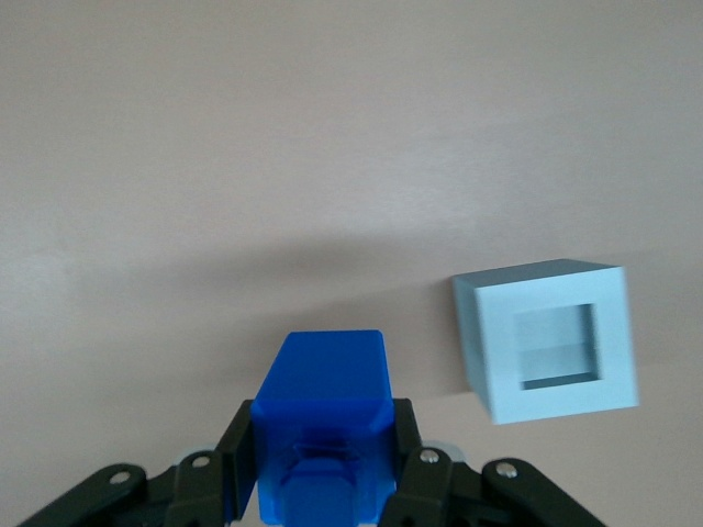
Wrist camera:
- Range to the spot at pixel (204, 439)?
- About 0.359m
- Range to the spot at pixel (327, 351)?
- About 0.185m
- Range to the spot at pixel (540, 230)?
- About 0.337m
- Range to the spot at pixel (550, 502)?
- About 0.087m
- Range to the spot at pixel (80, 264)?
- About 0.350m
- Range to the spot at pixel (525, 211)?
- About 0.336m
